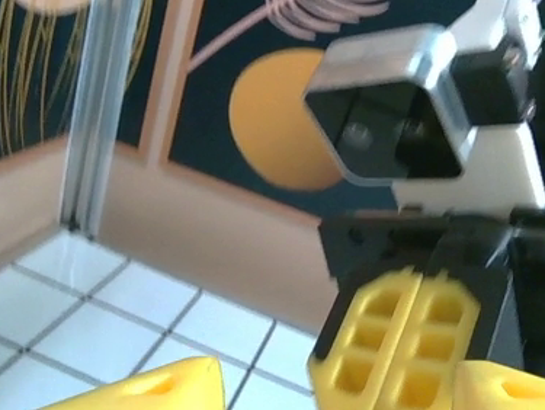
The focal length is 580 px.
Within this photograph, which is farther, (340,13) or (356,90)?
(340,13)

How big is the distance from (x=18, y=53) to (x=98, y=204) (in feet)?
0.90

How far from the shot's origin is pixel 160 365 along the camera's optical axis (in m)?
0.61

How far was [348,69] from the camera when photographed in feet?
0.53

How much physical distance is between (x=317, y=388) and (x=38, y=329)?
20.39 inches

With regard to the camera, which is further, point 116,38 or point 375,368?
point 116,38

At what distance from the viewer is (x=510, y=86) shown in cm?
14.9

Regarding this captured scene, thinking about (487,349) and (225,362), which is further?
(225,362)

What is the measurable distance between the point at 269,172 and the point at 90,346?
0.29m

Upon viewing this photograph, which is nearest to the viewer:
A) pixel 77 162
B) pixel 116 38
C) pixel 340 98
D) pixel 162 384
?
pixel 162 384

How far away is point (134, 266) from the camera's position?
744 millimetres

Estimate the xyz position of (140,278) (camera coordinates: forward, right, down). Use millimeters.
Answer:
(726, -159, 89)

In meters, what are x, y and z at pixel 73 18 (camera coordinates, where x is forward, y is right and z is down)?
(0.672, -0.227, -0.214)

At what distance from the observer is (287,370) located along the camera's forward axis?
648 mm

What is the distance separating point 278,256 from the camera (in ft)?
2.57

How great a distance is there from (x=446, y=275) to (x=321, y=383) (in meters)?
0.05

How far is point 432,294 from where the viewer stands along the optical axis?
162 mm

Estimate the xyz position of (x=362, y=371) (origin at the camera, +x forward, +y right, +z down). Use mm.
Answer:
(157, 25, 45)

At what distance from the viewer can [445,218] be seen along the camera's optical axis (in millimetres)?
187

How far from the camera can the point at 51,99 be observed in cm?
69.7

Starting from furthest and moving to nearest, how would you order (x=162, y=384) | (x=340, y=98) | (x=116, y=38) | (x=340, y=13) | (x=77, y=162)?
(x=77, y=162), (x=116, y=38), (x=340, y=13), (x=340, y=98), (x=162, y=384)

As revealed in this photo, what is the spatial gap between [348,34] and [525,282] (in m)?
0.52

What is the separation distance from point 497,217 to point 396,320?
0.183 ft
